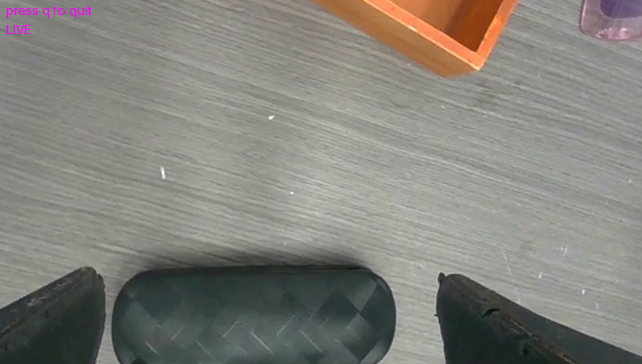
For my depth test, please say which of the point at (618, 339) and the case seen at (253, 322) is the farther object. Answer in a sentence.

Between the point at (618, 339) and the case seen at (253, 322), the object deeper in the scene is the point at (618, 339).

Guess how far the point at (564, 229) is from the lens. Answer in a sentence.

From the viewpoint of this photo, the point at (564, 229) is 37.7 centimeters away.

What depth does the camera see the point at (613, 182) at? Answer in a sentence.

From the viewpoint of this photo, the point at (613, 182) is 38.1 centimeters away.

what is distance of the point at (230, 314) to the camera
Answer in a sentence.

The z-distance from the camera to the point at (230, 314) is 29.6 centimeters.

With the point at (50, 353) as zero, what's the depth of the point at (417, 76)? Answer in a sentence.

The distance from the camera to the point at (417, 76) minus the distance to the point at (50, 353) comes out to 23.8 centimeters.

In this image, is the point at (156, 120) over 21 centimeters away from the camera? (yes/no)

Yes

